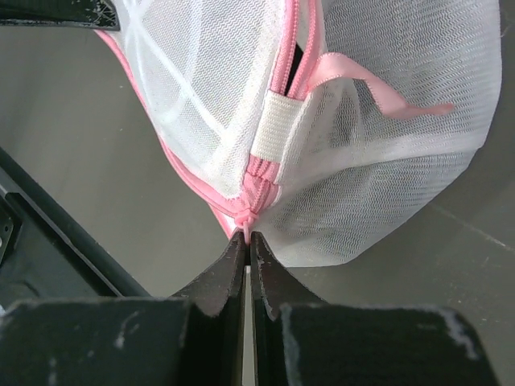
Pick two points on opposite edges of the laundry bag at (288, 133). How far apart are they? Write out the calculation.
Actual size ≈ 17.0 cm
Edges: (157, 133), (487, 133)
Size in the image = 487 − 157 = 330 px
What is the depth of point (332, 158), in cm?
15.2
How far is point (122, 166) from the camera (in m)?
0.291
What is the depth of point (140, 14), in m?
0.136
